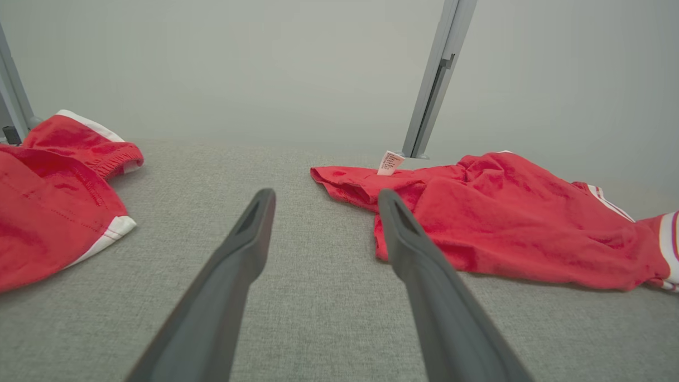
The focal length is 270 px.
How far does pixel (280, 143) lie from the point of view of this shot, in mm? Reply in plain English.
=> Measured from the camera, pixel (280, 143) is 721 millimeters away.
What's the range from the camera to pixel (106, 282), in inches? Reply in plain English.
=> The distance between the lens and pixel (106, 282) is 7.5 inches.
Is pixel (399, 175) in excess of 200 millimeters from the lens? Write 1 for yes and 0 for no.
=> 1
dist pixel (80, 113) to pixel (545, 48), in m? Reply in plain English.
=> Measured in 3D, the distance from pixel (80, 113) to pixel (545, 48) is 1.150 meters.
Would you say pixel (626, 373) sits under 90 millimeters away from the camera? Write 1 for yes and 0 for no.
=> 0
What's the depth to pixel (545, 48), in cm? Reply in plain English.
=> In camera coordinates, pixel (545, 48) has a depth of 61.3 centimeters.
